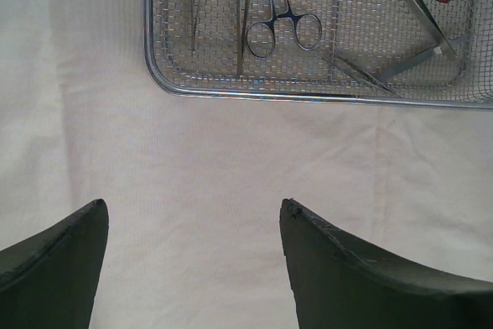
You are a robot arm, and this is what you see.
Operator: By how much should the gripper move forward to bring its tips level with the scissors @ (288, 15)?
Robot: ~0.216 metres
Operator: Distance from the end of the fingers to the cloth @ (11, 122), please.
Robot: ~0.194 metres
